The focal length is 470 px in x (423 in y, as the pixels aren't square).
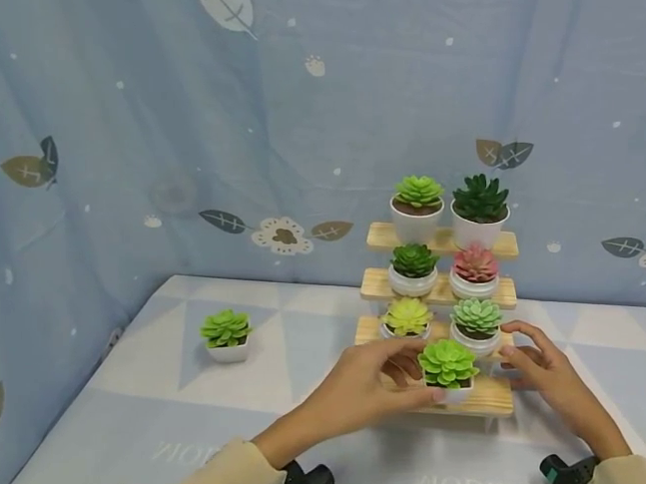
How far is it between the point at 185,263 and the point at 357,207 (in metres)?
0.335

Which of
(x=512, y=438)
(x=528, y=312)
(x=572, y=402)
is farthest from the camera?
(x=528, y=312)

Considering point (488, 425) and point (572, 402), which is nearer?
point (572, 402)

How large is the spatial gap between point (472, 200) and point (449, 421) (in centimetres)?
31.5

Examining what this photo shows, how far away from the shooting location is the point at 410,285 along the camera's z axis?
55.6 centimetres

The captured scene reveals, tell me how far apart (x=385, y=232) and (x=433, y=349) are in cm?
20.4

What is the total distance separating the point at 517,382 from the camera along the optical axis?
615mm

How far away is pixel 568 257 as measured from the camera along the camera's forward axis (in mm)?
701

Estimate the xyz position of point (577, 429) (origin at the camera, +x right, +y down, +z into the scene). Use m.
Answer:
(0.283, 0.237, 0.492)

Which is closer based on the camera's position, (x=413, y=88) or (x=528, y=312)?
(x=413, y=88)

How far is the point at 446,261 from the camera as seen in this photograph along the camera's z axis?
1.994ft

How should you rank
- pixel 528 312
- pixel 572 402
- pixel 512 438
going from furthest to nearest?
pixel 528 312
pixel 512 438
pixel 572 402

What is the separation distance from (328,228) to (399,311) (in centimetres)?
22.7

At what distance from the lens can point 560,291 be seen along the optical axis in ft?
2.481

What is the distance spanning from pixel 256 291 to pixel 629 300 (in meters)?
0.651

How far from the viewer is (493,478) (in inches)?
20.99

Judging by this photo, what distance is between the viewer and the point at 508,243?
0.595m

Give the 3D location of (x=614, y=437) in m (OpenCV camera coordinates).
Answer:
(0.309, 0.235, 0.461)

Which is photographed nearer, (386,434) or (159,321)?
(386,434)

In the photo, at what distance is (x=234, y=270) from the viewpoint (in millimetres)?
852

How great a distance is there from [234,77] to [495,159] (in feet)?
1.137

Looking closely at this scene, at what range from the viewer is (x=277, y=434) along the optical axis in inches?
17.72

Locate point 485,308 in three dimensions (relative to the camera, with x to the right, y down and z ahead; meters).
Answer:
(0.188, 0.087, 0.531)
